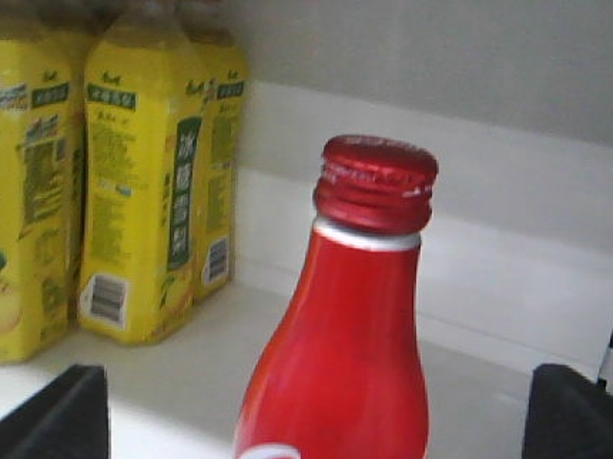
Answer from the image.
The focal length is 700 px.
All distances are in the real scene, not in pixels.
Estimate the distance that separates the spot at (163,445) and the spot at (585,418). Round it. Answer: 0.29m.
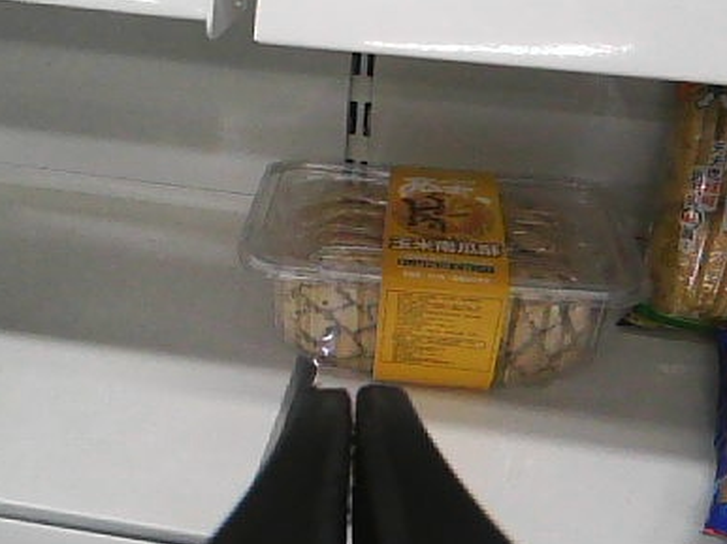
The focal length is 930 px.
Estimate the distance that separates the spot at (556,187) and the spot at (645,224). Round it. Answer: 0.10m.
